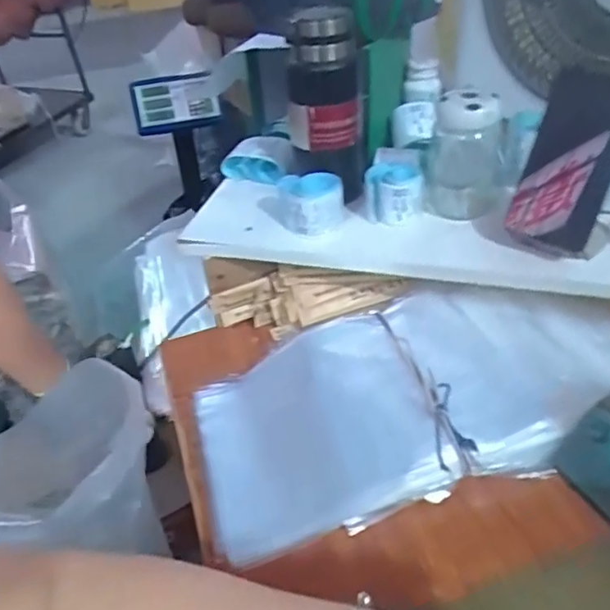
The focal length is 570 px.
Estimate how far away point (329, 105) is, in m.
0.603
